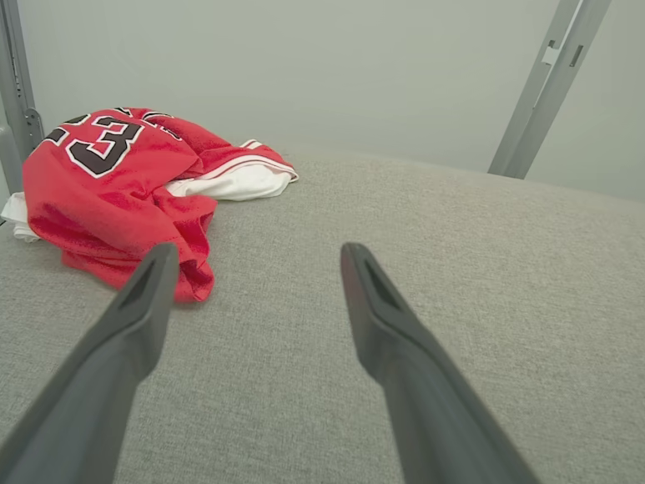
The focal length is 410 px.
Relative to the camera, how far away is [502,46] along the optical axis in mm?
746

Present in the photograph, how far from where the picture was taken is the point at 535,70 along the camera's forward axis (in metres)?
0.77

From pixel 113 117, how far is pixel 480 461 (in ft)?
1.25

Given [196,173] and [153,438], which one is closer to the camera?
[153,438]

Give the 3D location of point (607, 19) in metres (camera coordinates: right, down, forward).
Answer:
(0.460, -0.362, 0.726)

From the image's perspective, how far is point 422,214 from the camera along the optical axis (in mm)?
397

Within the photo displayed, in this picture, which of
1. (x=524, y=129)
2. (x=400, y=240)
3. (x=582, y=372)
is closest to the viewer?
(x=582, y=372)

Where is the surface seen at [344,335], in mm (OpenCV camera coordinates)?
(13, 58, 262)

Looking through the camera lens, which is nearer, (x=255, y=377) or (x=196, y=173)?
(x=255, y=377)

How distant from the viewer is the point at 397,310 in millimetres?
86

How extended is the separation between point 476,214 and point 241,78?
54.4 centimetres

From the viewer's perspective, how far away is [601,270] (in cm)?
37.1

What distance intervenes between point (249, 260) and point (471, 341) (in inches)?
6.12

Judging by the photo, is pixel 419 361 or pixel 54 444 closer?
pixel 54 444

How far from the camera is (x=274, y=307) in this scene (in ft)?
0.88

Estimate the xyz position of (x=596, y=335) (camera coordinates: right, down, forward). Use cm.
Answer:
(18.0, 6.3, 30.5)

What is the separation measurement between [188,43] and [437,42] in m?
0.45

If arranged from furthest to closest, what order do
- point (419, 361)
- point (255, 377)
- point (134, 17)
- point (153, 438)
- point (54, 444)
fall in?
point (134, 17) > point (255, 377) > point (153, 438) > point (419, 361) > point (54, 444)

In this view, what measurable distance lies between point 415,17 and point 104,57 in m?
0.58

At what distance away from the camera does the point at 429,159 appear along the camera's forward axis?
2.810 feet

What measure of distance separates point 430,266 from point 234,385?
0.590ft

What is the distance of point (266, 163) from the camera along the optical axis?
0.39 metres

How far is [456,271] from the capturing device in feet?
1.09
